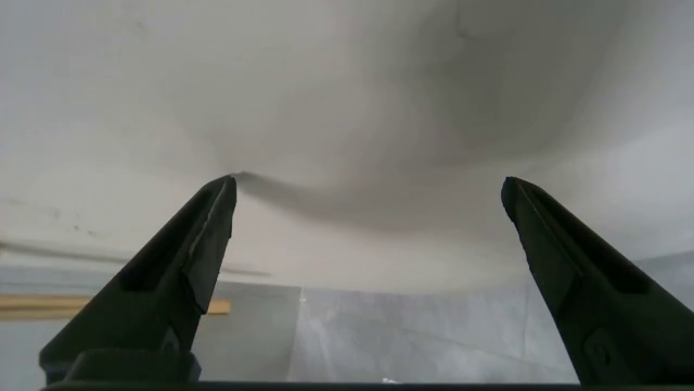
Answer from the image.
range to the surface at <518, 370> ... 62.6 centimeters
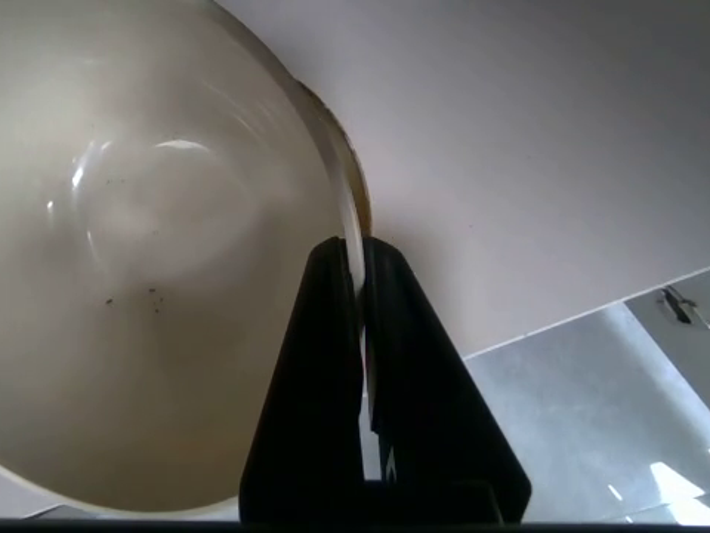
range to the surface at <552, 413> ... 56.7 centimeters
